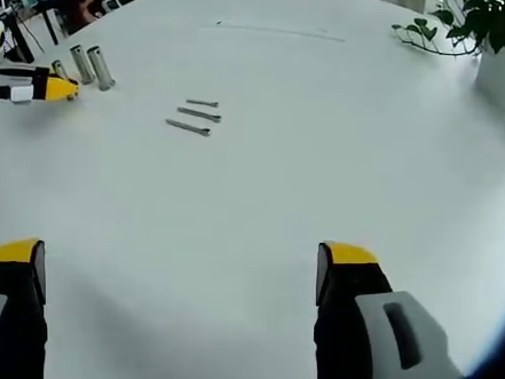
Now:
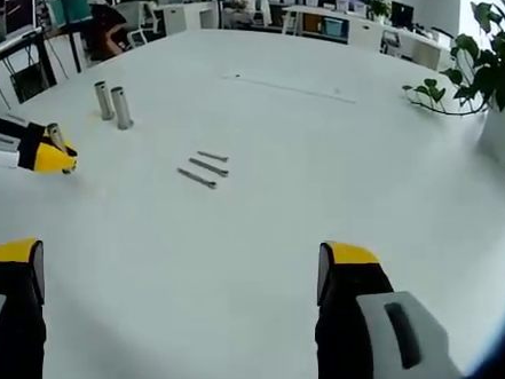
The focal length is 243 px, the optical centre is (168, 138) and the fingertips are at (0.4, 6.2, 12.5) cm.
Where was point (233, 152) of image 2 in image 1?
[222, 96]
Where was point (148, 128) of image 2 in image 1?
[130, 86]
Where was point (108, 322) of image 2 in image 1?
[110, 294]
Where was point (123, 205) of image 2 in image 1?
[112, 166]
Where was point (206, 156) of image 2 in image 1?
[195, 103]
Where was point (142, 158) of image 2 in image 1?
[127, 115]
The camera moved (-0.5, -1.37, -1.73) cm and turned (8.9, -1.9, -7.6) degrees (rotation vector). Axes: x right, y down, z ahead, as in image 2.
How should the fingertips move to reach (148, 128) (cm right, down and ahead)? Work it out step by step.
Match in image 1: (130, 86)
Lens distortion: small
Without the rotation = (130, 86) rotated by (-8.9, 1.9, 7.6) degrees = (143, 121)
Shift in y = 121 - 128 = -7 px, too small to triangulate
Depth by eye: about 36.4 cm
Right of the camera = (x - centre x) * depth / focal length = (148 - 168) * 36.4 / 243 = -3.0 cm
Down from the camera = (y - centre y) * depth / focal length = (128 - 138) * 36.4 / 243 = -1.5 cm
From the fingertips = (right, down, depth) - fingertips = (-3.0, -1.5, 36.4) - (0.4, 6.2, 12.5) = (-3.4, -7.7, 23.9) cm
Would closing now pinch that exact spot? no
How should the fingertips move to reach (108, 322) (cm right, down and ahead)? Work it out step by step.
Match in image 1: (110, 294)
Lens distortion: too large to triangulate
Depth by eye: about 13.9 cm
Right of the camera: about -4.5 cm
Down from the camera: about 13.8 cm
From the fingertips = (right, down, depth) - fingertips = (-4.5, 13.8, 13.9) - (0.4, 6.2, 12.5) = (-4.9, 7.6, 1.4) cm
Would closing now pinch that exact spot? no
